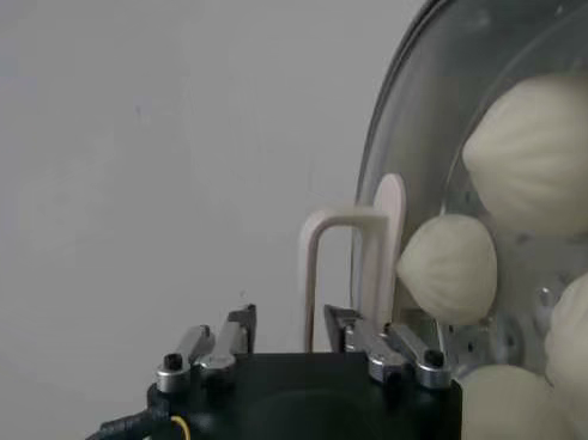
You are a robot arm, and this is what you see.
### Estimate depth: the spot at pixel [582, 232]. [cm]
Close to 18.6 cm.

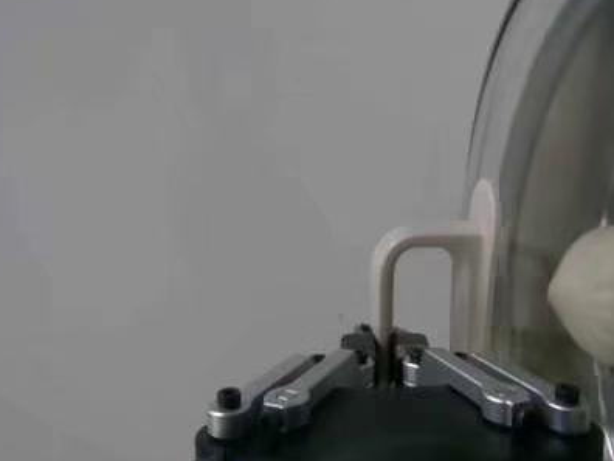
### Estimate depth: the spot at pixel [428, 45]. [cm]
Close to 48.0 cm.

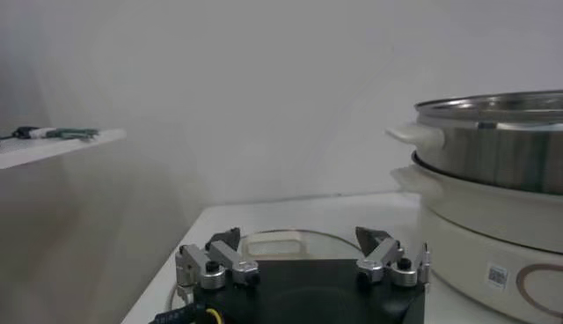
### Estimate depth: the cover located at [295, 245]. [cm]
Close to 39.5 cm.

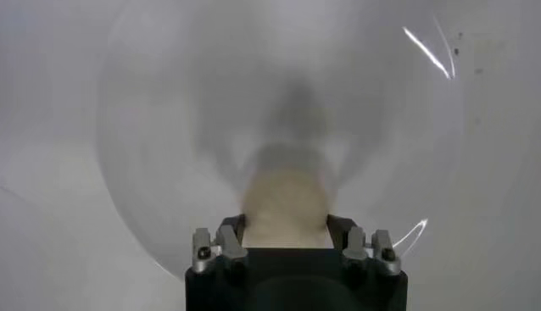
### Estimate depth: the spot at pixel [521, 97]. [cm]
Close to 27.6 cm.

